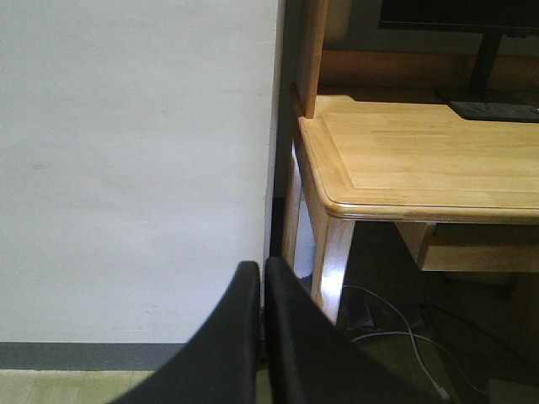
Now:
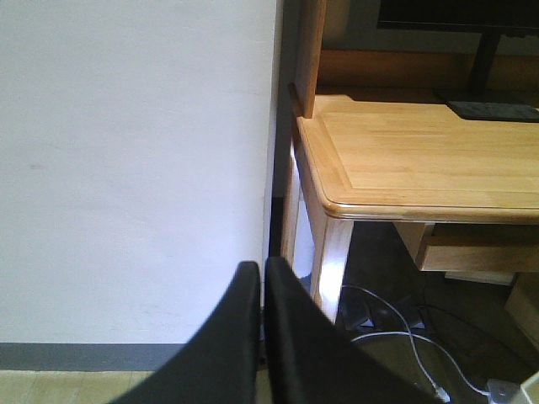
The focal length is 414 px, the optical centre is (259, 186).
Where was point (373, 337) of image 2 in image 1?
[374, 337]
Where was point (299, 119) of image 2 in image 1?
[300, 119]
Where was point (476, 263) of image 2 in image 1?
[477, 263]
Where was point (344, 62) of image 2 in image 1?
[346, 62]
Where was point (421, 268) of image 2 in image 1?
[422, 268]
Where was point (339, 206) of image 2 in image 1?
[341, 206]
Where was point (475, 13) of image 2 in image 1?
[476, 13]
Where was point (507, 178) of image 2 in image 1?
[508, 178]
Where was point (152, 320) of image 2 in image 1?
[153, 319]
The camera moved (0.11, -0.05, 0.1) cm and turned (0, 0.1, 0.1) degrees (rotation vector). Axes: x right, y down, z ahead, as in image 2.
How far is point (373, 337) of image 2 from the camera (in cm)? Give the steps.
In image 1: (374, 337)
Lens distortion: small
With the camera's turn undone = (374, 337) rotated by (0, -0.1, -0.1) degrees = (373, 337)
Parallax in x = 373 - 373 = 0 px, too small to triangulate
Estimated depth ≈ 128.2 cm
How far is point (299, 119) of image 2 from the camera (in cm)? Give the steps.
In image 1: (300, 119)
Lens distortion: small
With the camera's turn undone = (300, 119) rotated by (0, -0.1, -0.1) degrees = (299, 119)
Parallax in x = 299 - 299 = 0 px, too small to triangulate
Estimated depth ≈ 78.4 cm
